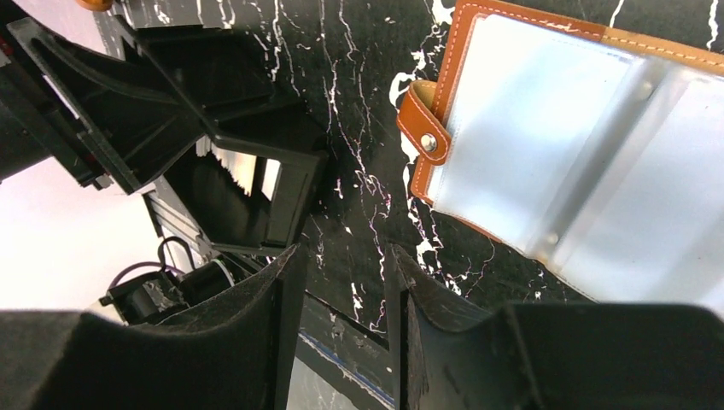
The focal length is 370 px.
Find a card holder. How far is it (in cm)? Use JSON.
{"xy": [566, 164], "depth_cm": 15.1}
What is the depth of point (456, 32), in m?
0.159
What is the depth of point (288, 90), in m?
0.281
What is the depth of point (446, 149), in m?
0.173
